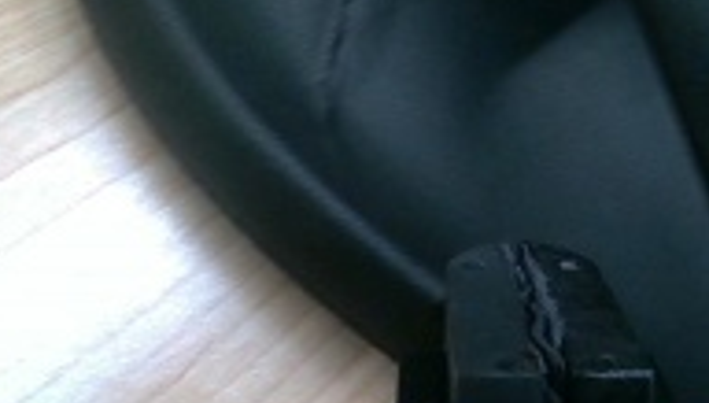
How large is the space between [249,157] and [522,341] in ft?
0.19

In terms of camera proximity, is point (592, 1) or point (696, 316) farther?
point (592, 1)

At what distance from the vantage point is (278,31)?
5.18 inches

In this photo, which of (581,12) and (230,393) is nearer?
(230,393)

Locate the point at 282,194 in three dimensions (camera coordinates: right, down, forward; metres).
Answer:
(-0.010, -0.001, 0.121)

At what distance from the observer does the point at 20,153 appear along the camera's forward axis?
12.6 cm

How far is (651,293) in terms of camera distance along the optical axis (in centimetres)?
12.0

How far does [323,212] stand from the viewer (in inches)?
4.20

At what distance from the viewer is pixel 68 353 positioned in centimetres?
11.7

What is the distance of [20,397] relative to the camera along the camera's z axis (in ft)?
0.37

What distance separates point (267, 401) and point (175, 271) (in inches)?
0.95

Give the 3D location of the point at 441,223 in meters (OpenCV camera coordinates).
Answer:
(0.013, 0.003, 0.116)

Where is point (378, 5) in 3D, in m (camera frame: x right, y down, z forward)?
(0.004, -0.030, 0.128)

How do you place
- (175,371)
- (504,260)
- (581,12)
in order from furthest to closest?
(581,12) > (175,371) > (504,260)

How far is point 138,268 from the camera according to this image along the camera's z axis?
124mm

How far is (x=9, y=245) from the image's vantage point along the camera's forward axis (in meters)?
0.12

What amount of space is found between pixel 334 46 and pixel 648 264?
5.9 centimetres

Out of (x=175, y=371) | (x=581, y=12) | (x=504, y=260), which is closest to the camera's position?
(x=504, y=260)

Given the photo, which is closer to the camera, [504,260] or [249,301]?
[504,260]

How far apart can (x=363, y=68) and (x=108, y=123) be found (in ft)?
0.14

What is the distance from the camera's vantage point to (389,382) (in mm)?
126
